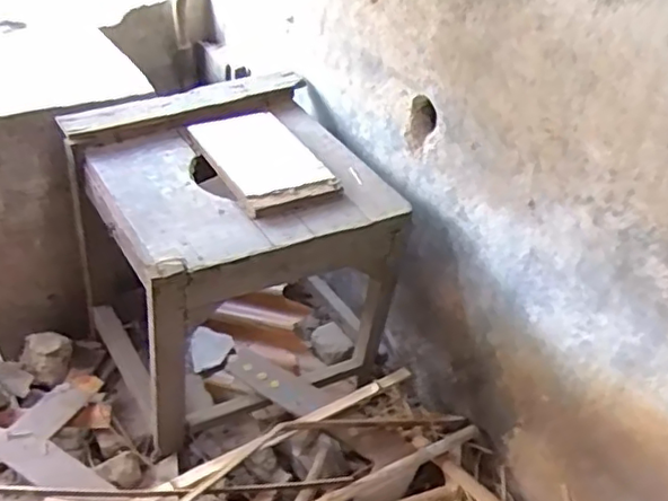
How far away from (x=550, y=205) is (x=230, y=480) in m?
0.62

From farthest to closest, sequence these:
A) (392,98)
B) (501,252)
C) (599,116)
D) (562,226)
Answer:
1. (392,98)
2. (501,252)
3. (562,226)
4. (599,116)

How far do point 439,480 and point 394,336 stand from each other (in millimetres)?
293

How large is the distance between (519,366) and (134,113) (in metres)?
0.73

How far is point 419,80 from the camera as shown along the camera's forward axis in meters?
1.04

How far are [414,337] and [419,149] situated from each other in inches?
14.20

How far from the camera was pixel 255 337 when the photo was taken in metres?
1.41

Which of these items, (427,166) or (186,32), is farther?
(186,32)

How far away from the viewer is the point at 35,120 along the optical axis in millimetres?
1070

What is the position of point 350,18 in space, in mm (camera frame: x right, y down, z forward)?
(27, -386, 1138)

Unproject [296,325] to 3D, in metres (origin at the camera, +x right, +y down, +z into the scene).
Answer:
(-0.078, 0.155, 1.410)

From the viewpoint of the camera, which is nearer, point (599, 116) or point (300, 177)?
point (599, 116)

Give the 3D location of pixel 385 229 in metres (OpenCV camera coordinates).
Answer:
(0.077, -0.032, 1.033)

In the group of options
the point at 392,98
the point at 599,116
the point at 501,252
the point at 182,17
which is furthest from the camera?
the point at 182,17

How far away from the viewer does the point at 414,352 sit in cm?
127.9

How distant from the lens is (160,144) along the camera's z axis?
1113 mm

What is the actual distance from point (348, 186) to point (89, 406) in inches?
22.72

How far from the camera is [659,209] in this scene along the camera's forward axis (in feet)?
2.55

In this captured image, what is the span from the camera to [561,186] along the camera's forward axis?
0.88m

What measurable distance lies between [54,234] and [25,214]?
0.06 meters

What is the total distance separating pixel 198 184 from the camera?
1049mm

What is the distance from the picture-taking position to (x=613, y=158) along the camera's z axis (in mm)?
797
